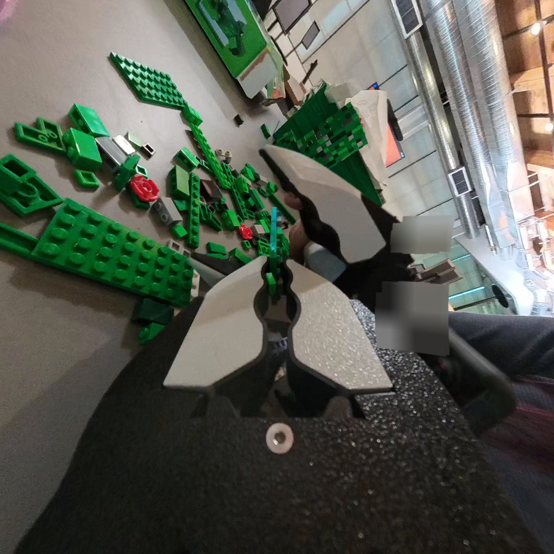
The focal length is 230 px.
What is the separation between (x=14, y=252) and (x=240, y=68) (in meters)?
0.467

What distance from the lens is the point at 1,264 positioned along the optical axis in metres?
0.080

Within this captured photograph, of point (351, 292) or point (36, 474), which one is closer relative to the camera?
point (36, 474)

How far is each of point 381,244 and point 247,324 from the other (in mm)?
106

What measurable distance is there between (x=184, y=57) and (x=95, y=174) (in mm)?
261

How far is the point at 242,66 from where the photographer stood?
15.47 inches

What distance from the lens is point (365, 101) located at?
1.351ft

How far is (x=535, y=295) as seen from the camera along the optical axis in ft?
14.260

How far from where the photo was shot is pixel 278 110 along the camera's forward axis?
2.181 ft

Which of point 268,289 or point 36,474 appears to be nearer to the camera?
point 36,474

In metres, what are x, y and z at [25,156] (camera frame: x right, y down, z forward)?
(-0.107, -0.051, 0.099)

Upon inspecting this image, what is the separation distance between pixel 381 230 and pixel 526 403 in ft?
0.902

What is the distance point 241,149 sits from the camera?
1.007 ft

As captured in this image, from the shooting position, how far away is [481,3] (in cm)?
302.9

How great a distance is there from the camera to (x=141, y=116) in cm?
17.1

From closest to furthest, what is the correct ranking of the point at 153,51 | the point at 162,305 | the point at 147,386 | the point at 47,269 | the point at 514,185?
the point at 147,386 < the point at 47,269 < the point at 162,305 < the point at 153,51 < the point at 514,185

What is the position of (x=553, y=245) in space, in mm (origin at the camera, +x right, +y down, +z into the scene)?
(4884, -563, 4104)
